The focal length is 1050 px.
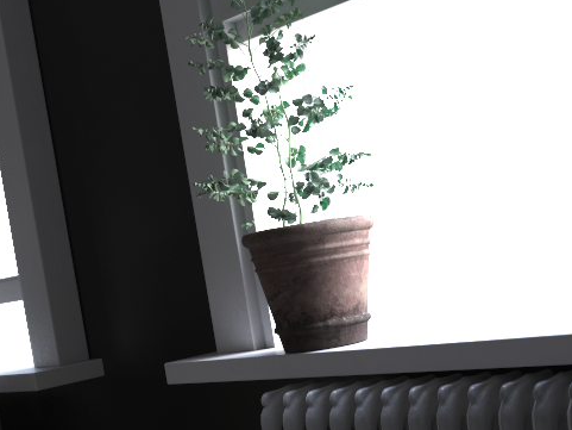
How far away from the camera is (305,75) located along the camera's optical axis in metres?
3.57

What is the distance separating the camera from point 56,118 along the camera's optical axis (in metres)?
4.10

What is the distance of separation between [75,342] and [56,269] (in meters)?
0.29

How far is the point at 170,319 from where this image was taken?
371 centimetres

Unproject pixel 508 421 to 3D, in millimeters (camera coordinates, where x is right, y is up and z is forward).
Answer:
(487, -449, 2264)

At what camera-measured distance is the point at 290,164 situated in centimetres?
297

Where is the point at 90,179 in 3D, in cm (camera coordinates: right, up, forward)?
(-72, 13, 398)

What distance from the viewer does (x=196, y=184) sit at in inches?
112

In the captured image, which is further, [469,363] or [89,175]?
[89,175]

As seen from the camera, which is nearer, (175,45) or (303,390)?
(303,390)

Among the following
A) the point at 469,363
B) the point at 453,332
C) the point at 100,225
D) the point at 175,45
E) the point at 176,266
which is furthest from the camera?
the point at 100,225

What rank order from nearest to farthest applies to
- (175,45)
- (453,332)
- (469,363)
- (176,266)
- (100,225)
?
(469,363), (453,332), (175,45), (176,266), (100,225)

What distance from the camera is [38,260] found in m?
4.03

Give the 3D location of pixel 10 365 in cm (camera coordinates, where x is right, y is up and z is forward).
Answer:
(-121, -66, 463)

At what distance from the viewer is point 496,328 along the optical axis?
2.65 metres

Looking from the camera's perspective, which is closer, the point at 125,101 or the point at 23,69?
the point at 125,101

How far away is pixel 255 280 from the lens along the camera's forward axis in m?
3.24

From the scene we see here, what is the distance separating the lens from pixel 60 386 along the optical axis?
4.27 metres

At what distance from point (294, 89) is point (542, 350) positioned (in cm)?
152

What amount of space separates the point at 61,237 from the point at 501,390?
2267 millimetres

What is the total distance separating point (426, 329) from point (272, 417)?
505 mm

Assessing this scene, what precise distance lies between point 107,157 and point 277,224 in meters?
0.91

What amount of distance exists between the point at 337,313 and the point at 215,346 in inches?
32.8
